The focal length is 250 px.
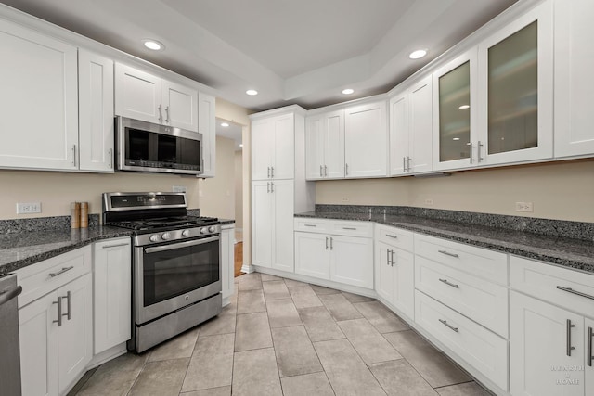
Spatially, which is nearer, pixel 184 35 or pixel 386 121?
pixel 184 35

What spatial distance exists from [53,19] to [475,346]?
12.8 feet

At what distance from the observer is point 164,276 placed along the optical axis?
213 cm

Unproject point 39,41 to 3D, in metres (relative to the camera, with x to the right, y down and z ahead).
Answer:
(-1.82, -1.11, 1.75)

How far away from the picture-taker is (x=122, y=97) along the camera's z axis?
7.27 ft

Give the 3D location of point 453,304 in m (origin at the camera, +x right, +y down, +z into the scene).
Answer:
(1.15, 0.79, 1.83)

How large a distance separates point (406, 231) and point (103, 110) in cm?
290

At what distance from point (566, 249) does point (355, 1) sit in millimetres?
2341

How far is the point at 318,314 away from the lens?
263 cm

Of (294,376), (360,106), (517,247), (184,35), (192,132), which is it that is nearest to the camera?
(517,247)

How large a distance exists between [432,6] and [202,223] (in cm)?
272

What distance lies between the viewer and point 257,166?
154 inches

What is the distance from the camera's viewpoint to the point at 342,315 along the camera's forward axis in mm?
2607

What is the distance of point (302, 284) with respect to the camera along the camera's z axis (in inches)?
138

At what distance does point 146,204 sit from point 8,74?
134 cm

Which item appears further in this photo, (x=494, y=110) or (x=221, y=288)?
(x=221, y=288)

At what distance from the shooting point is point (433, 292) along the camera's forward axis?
2.03 meters

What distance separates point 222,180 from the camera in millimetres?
6359

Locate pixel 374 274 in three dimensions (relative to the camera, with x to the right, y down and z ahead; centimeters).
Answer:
(93, 92, 298)

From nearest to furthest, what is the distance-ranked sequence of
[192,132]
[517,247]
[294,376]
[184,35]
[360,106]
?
[517,247] → [294,376] → [184,35] → [192,132] → [360,106]

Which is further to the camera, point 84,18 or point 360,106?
point 360,106

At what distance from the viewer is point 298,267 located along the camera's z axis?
356 centimetres

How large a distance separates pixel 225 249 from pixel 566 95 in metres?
2.93
